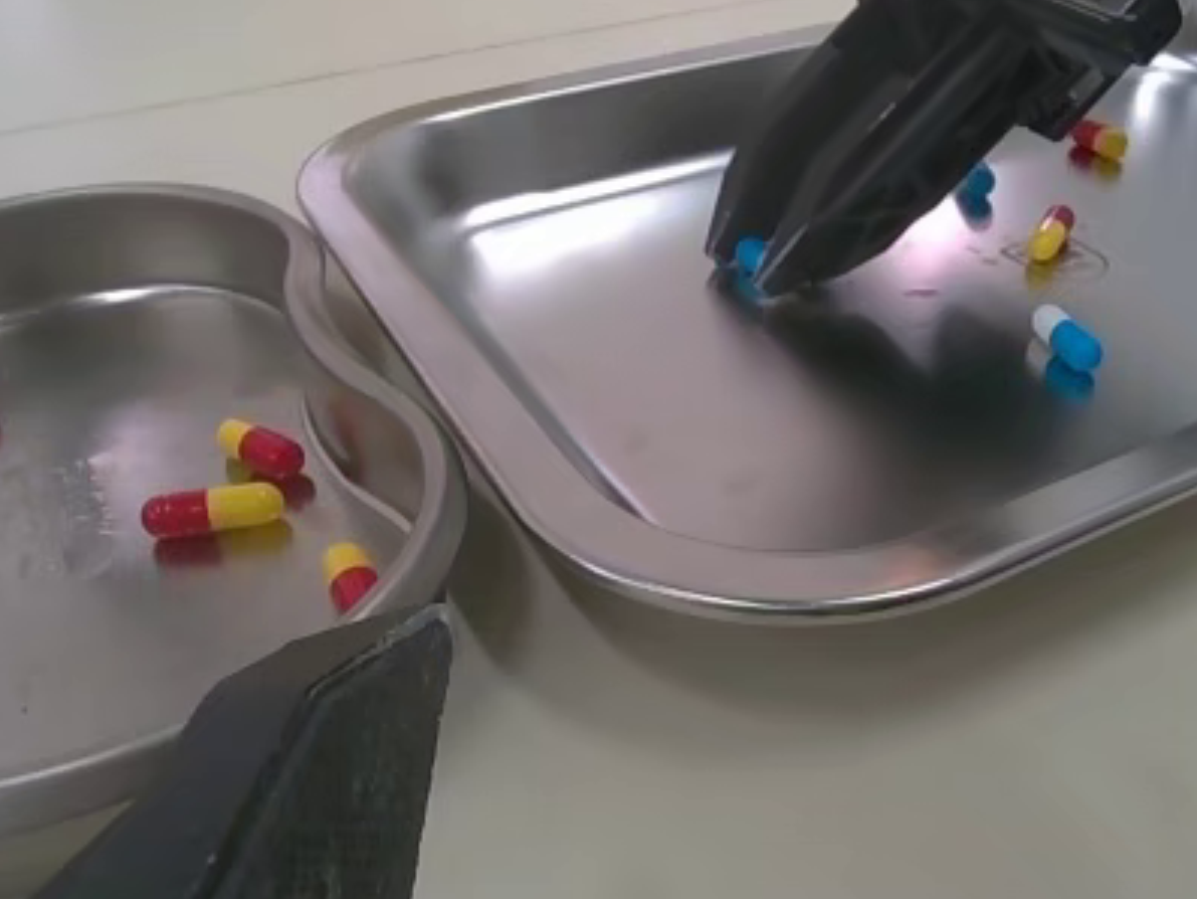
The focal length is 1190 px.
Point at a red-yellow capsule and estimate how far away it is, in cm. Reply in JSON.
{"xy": [224, 508], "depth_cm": 19.6}
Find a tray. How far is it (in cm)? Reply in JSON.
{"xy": [10, 659], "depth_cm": 17.6}
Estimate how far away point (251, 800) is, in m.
0.07
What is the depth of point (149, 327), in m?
0.24
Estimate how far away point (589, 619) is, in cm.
17.8
